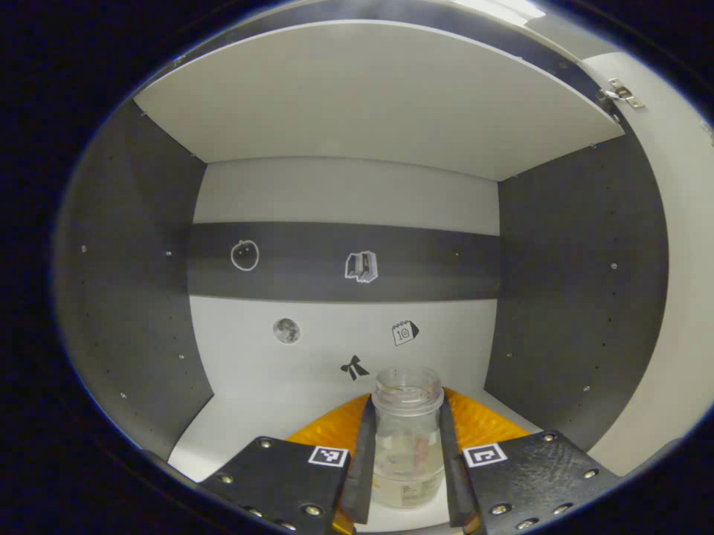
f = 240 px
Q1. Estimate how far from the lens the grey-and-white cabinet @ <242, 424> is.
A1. 0.305 m.

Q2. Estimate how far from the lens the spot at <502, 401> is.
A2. 0.299 m.

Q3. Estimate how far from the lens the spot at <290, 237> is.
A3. 0.323 m.

